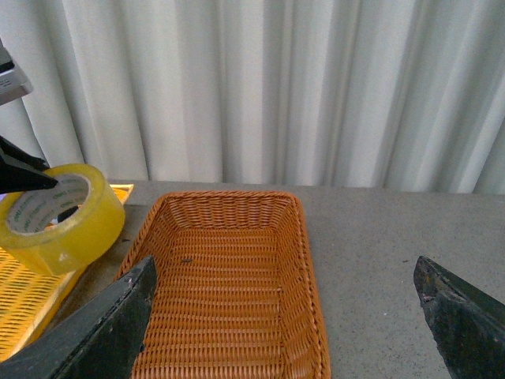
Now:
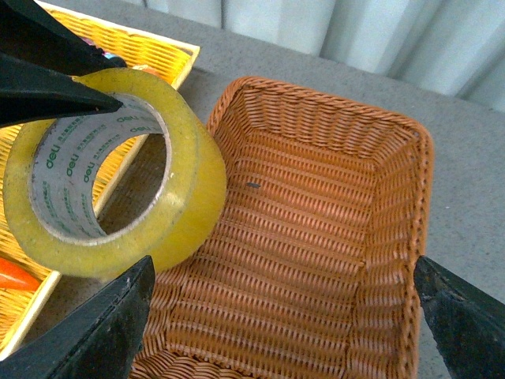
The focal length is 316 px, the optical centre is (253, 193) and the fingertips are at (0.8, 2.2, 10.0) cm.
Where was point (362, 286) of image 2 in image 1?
[283, 302]
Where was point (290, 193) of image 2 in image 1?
[215, 259]
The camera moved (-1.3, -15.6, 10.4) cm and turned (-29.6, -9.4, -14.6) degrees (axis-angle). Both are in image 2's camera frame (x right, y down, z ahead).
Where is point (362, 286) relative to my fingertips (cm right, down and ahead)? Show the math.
Match in image 1: (283, 302)
Lens distortion: small
Without the rotation = (283, 302) rotated by (29.6, 9.4, 14.6) degrees = (327, 147)
Parallax in y = 147 - 286 = -139 px
Pixels from centre = 147 - 193 = -46 px
Depth = (focal length * move down - pixels from centre * move ahead) / parallax = (316 * (-15.6) - (-46) * 10.4) / (-139) = (-4929.6 - (-478.4)) / (-139) = -4451.2 / (-139) = 32.0 cm
Right of the camera ~ 11.2 cm
Down from the camera ~ 9.5 cm
From the fingertips = (right, down, depth) - fingertips = (11.2, 9.5, 32.0) - (0.8, 2.2, 10.0) = (10.4, 7.3, 22.0) cm
Between the fingers? no
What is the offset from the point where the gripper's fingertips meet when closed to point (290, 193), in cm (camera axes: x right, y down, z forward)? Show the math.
Match in image 1: (215, 259)
Lens distortion: small
Without the rotation = (215, 259) rotated by (29.6, 9.4, 14.6) degrees = (273, 88)
Parallax in y = 88 - 193 = -105 px
Pixels from centre = 88 - 193 = -105 px
Depth = (focal length * move down - pixels from centre * move ahead) / parallax = (316 * (-15.6) - (-105) * 10.4) / (-105) = (-4929.6 - (-1092)) / (-105) = -3837.6 / (-105) = 36.5 cm
Right of the camera = (x - centre x) * depth / focal length = (290 - 253) * 36.5 / 316 = 4.3 cm
Down from the camera = (y - centre y) * depth / focal length = (193 - 193) * 36.5 / 316 = 0.0 cm
From the fingertips = (right, down, depth) - fingertips = (4.3, 0.0, 36.5) - (0.8, 2.2, 10.0) = (3.5, -2.2, 26.5) cm
Between the fingers? no
